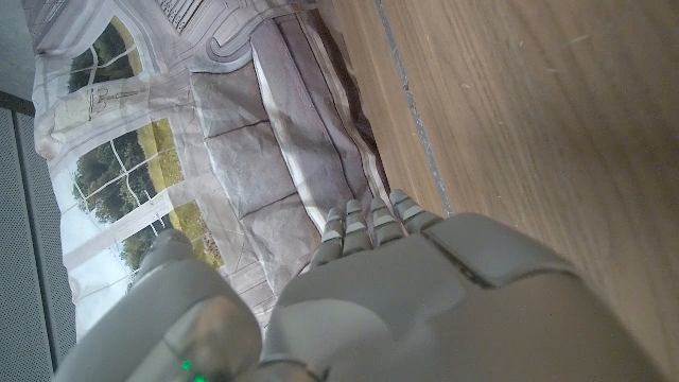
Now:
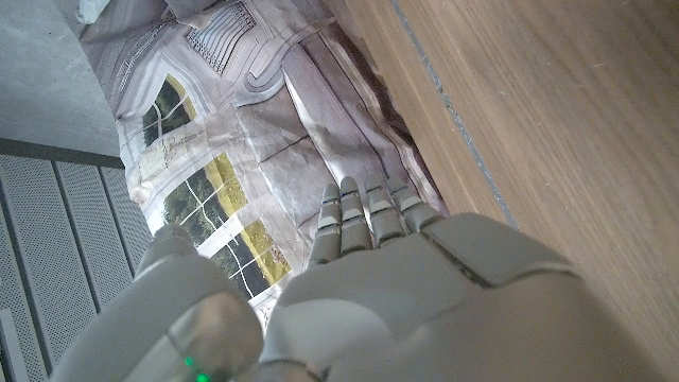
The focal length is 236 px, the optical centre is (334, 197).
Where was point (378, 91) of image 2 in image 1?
[348, 90]
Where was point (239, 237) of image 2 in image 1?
[166, 218]
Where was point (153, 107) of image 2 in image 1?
[89, 51]
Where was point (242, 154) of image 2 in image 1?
[187, 124]
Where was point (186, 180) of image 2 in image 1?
[111, 141]
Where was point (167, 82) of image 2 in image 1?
[112, 25]
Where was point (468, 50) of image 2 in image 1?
[437, 36]
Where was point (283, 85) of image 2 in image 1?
[250, 61]
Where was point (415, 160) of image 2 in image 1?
[376, 169]
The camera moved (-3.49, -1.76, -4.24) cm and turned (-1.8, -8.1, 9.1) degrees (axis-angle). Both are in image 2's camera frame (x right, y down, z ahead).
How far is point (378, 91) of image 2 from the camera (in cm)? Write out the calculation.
Match in image 1: (348, 90)
Lens distortion: small, but non-square pixels can throw off triangulation
Estimated depth ≈ 59.2 cm
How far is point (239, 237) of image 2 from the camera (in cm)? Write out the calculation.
Match in image 1: (166, 218)
Lens distortion: small
Corrected for the turn = (166, 218) rotated by (1.8, 8.1, -9.1) degrees = (217, 231)
Parallax in x = 217 - 239 = -22 px
Pixels from centre = 217 - 334 = -117 px
Depth = (focal length × move right - pixels from centre × move ahead) / parallax = (236 × (-3.49) - (-117) × (-4.24)) / (-22) = (-823.64 - 496.08) / (-22) = -1319.72 / (-22) = 60.0 cm
